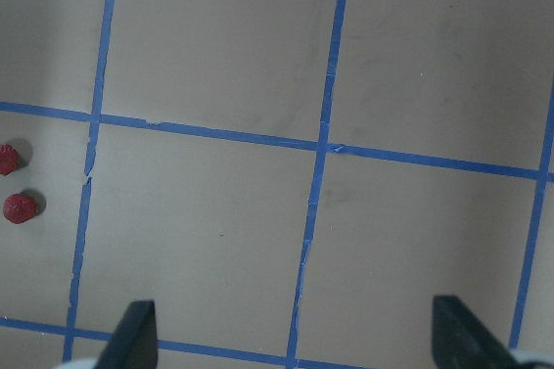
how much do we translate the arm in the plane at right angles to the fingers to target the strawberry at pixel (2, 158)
It needs 27.4 centimeters to the left and 1.4 centimeters up.
